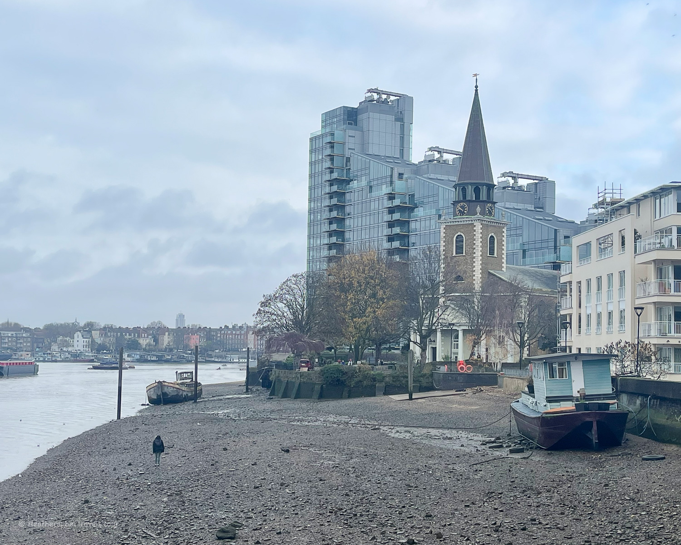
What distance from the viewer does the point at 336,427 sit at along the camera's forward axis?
139 ft

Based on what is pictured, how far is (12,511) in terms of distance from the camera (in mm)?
25141

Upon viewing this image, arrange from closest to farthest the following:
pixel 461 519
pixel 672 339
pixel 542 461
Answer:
pixel 461 519
pixel 542 461
pixel 672 339

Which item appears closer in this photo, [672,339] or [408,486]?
[408,486]

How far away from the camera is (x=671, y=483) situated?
22.4m

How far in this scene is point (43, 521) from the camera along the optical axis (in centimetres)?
2334

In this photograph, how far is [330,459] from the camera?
101 ft

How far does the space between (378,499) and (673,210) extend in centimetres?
3135

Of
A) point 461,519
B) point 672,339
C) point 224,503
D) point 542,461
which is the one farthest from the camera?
point 672,339

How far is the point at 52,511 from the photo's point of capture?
81.3 feet

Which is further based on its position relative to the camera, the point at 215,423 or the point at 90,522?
the point at 215,423

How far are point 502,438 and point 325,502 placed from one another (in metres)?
14.0

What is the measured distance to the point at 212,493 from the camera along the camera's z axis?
25391 mm

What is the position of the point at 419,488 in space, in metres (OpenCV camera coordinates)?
(2.33, 6.39, 24.47)

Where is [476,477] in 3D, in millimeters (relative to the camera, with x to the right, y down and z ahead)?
(4214, 6338, 25609)

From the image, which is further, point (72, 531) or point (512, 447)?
point (512, 447)

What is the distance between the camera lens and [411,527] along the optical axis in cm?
1984

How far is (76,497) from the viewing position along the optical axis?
26.6m

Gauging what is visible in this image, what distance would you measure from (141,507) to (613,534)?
43.8 ft

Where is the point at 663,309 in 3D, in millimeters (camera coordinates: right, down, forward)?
(18226, 2110, 46562)

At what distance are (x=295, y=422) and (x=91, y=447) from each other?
11.7 m

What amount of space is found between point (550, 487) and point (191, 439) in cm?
2115

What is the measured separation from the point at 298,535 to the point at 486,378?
43.3 m
